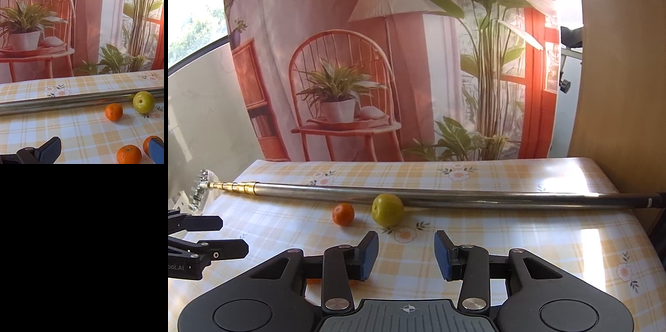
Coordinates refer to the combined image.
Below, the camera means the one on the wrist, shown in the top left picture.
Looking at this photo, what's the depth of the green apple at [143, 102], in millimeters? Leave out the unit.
339

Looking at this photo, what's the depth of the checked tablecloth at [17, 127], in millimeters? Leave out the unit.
299

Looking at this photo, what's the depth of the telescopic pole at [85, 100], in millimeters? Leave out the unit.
353

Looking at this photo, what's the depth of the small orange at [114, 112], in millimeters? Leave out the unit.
324

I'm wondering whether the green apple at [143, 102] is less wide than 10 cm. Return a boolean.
True

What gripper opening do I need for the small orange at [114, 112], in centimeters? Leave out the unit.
3.7

